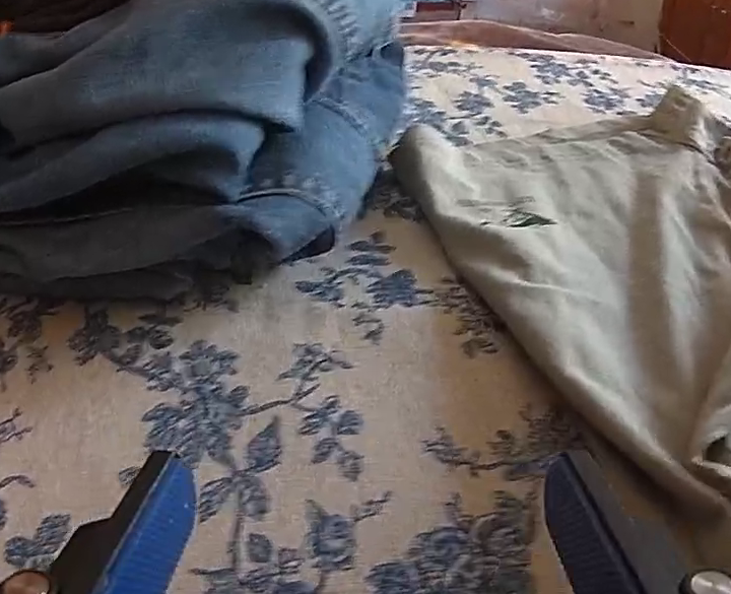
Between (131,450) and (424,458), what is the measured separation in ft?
0.285

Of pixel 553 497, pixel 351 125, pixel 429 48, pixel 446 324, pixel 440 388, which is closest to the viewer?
pixel 553 497

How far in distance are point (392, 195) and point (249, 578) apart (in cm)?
18.7

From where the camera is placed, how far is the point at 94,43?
16.9 cm

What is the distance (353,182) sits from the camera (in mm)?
229

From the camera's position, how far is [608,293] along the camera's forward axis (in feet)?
0.732

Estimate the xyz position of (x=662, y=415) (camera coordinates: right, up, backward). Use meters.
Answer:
(0.090, -0.036, -0.172)

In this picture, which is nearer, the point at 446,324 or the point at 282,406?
the point at 282,406

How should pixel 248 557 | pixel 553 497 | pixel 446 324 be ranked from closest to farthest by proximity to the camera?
pixel 553 497 → pixel 248 557 → pixel 446 324

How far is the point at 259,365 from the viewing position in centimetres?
20.2

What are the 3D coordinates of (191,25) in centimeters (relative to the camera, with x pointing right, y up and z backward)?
(-5.4, 8.3, -17.4)

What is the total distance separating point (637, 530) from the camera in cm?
8.4

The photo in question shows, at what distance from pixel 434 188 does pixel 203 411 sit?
13.7 cm

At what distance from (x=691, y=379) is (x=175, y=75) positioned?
18.8 centimetres

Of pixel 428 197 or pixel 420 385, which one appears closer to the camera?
pixel 420 385

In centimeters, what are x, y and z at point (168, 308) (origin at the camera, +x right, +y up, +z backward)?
(-7.3, -0.4, -22.2)

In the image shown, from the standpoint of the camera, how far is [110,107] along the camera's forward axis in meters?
0.169

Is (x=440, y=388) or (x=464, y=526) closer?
(x=464, y=526)

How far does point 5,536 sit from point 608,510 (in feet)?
0.508

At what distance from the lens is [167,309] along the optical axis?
0.725ft

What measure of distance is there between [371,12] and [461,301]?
11.7 centimetres

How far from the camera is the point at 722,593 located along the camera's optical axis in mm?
67

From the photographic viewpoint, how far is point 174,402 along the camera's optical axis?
0.617ft
